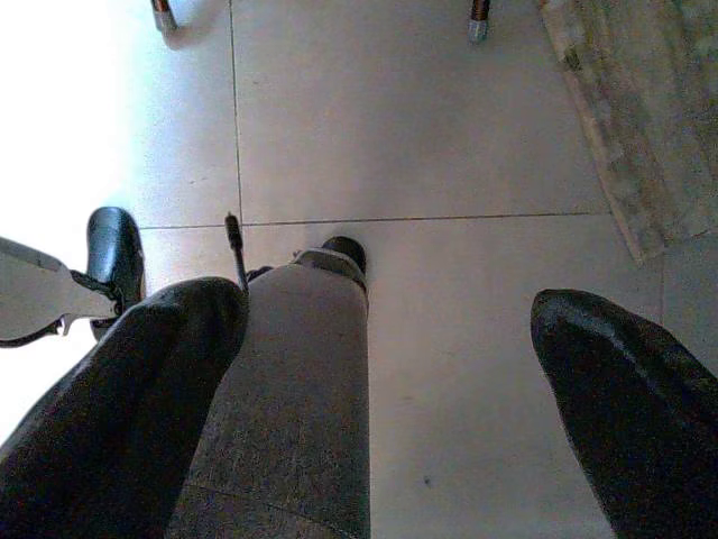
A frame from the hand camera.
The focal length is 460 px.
Query: Measure point (x=350, y=272) to point (x=660, y=493), straight line. I need it in cm. Just the number.
Result: 26.3
Query: Is it the case that point (x=189, y=304) is closer to the camera than the tiled floor at (x=449, y=135)? Answer yes or no.
Result: Yes.
Query: Compare the depth of point (x=485, y=61) and point (x=660, y=493). Which is farther?
Result: point (x=485, y=61)
Query: Which has the larger distance to the camera, point (x=350, y=272) or point (x=137, y=286)?
Result: point (x=137, y=286)
Query: Work out how far point (x=440, y=498) is from the camera's viewpoint. I need it in cm. Just the number.
Result: 62.4
Query: What's the distance between point (x=440, y=498) and the tiled floor at (x=449, y=135) in cm? Just the number.
Result: 48.7
Query: Could you tell me how far apart point (x=485, y=61) and point (x=519, y=28) really are in cm? Just the number.
Result: 5.9
Query: How far back from the lens is point (x=519, y=28) in cm? Just the number.
Result: 56.5
